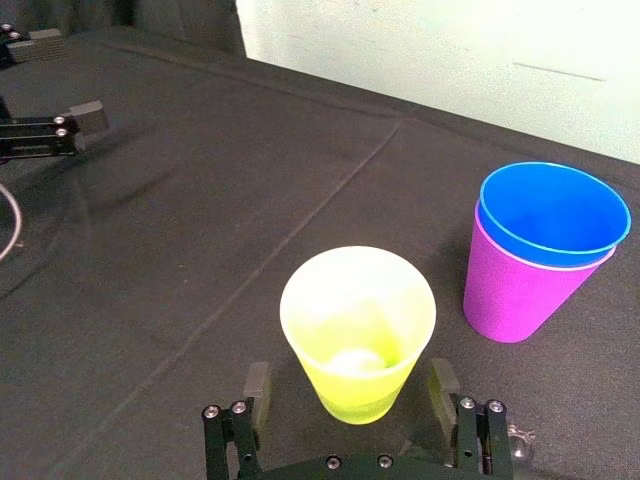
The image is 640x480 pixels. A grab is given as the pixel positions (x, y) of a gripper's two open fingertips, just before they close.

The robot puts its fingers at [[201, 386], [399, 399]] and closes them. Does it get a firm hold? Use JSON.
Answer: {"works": false, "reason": "finger_hits_object"}

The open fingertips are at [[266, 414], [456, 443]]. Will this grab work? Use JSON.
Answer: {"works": false, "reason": "slips"}

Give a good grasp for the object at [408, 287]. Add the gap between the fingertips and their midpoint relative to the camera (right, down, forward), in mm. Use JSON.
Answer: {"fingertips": [[267, 338], [451, 342]], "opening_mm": 85, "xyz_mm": [16, 44, 183]}

